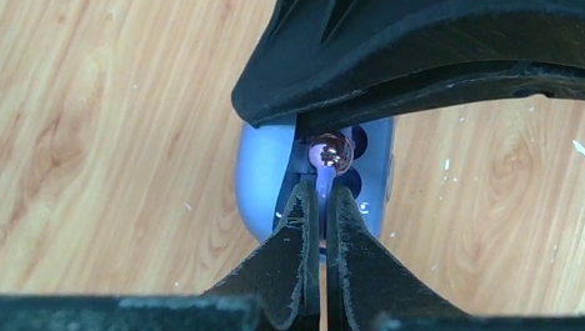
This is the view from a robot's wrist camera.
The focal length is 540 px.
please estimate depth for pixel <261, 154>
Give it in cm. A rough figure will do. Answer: 16 centimetres.
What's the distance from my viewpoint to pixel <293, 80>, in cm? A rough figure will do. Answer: 14 centimetres.
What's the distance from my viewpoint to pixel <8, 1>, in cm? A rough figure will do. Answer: 56 centimetres.
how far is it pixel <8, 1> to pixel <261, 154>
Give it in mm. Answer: 516 millimetres.
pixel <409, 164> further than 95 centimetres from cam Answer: Nope.
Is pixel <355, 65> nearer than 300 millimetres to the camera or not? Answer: Yep.
